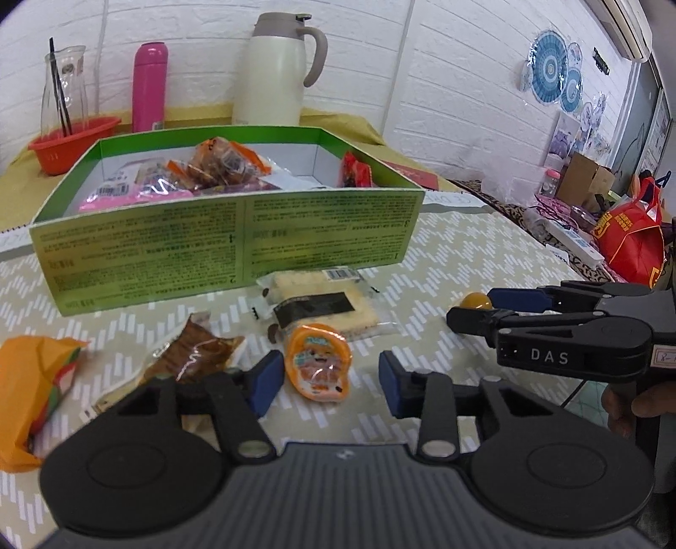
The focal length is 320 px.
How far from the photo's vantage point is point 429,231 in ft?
1.141

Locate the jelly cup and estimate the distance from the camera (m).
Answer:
(318,368), 0.157 m

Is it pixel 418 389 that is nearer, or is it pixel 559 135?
pixel 418 389

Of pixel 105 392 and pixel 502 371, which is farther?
pixel 502 371

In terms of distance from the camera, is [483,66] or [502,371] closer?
[502,371]

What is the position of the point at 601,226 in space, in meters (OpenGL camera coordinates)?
(0.862, 0.185, -0.799)

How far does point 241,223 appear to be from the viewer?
7.16 inches

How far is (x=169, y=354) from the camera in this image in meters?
0.130

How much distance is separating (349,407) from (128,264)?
0.155 m

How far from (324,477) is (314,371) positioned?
4.18 inches

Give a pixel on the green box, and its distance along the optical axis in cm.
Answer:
(228, 249), 18.9 cm

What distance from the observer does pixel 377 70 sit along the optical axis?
63.9cm

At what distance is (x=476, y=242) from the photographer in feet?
1.154

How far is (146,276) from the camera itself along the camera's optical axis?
0.169 metres

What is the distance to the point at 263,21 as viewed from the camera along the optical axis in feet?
1.321

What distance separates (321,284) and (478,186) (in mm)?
847

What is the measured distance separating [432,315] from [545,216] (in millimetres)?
900

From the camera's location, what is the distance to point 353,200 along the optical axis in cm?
21.1

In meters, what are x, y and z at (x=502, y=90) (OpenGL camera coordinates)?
(0.515, 0.634, -0.812)
